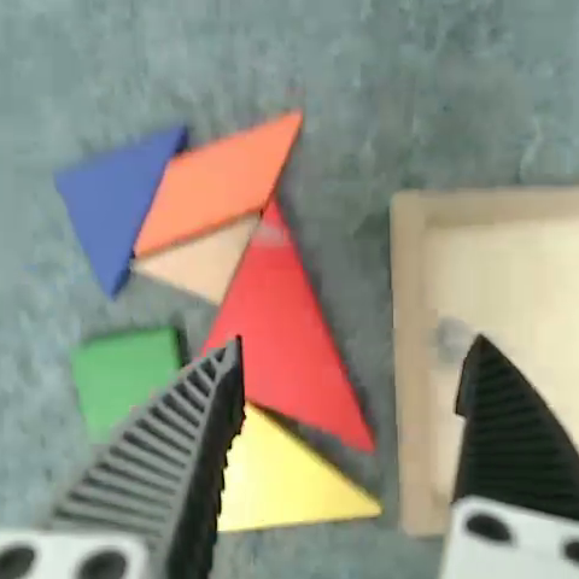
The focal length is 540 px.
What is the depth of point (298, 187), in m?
0.20
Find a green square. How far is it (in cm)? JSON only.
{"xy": [123, 374], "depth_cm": 18.7}
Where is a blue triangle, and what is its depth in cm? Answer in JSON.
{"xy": [116, 199], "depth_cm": 18.5}
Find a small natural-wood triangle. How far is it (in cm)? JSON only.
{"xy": [200, 259], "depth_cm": 18.8}
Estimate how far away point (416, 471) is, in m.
0.20
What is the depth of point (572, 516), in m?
0.08
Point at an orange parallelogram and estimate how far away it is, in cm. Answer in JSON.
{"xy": [217, 180], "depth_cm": 18.6}
